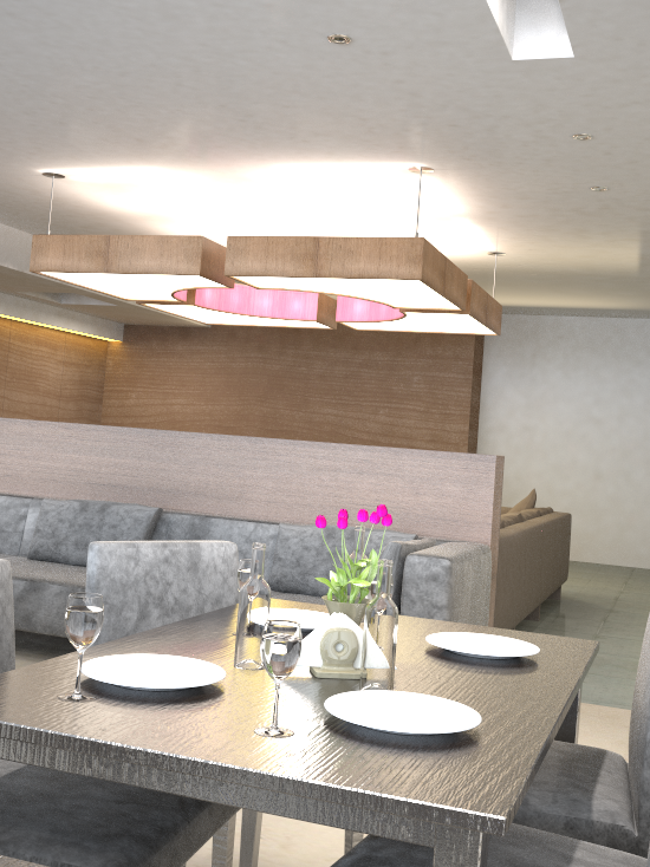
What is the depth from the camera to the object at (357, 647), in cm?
170.1
